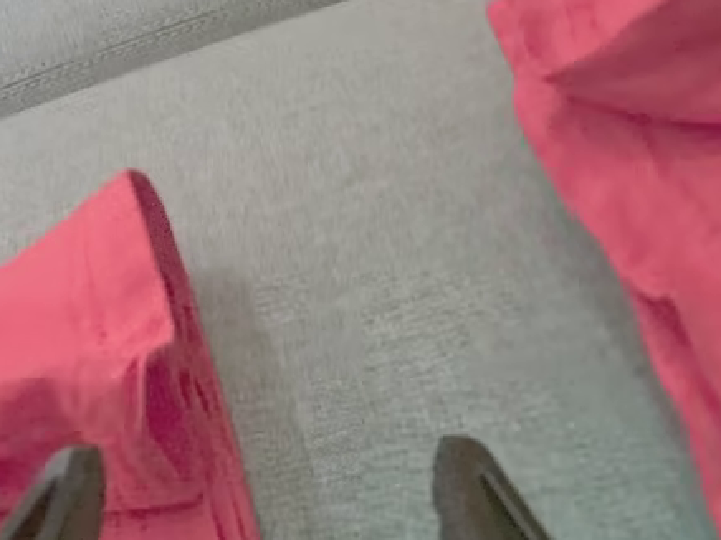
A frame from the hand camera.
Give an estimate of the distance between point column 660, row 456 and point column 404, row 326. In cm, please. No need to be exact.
5 centimetres
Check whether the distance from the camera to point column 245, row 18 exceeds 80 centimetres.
Nope
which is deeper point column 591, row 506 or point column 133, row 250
Point column 133, row 250
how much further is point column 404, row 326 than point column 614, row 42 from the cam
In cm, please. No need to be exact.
2 centimetres
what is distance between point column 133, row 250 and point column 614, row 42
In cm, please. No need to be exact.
9 centimetres
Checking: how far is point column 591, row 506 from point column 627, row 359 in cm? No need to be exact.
3 centimetres
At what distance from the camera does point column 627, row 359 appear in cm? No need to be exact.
15 centimetres
